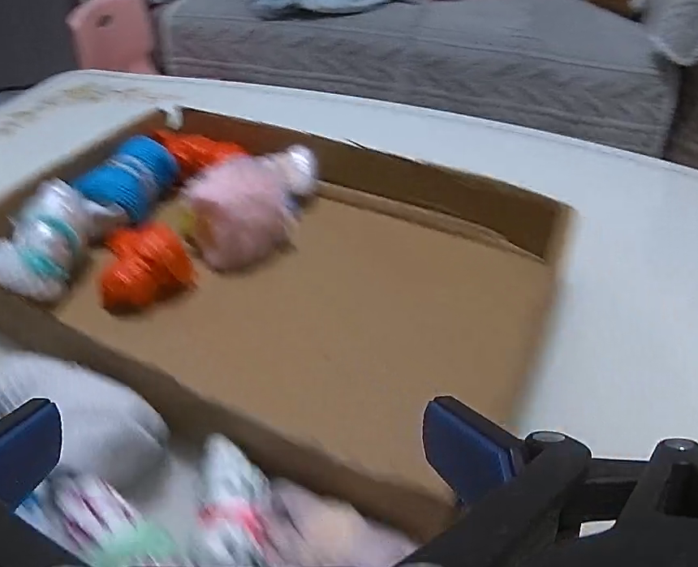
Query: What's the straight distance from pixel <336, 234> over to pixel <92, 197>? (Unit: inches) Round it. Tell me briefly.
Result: Somewhere around 6 inches.
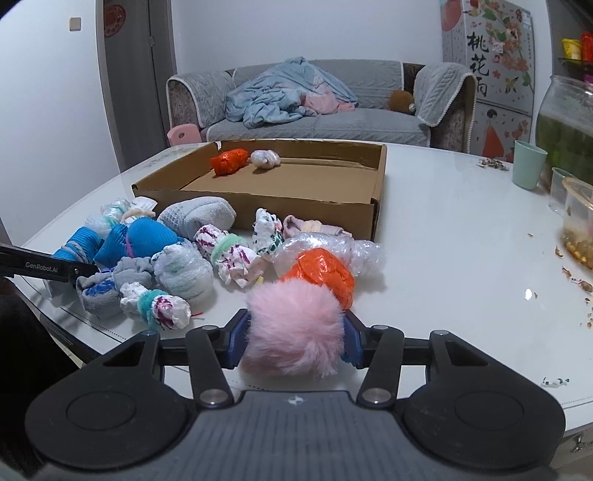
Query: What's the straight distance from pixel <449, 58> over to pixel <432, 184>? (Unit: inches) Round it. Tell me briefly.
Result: Somewhere around 62 inches.
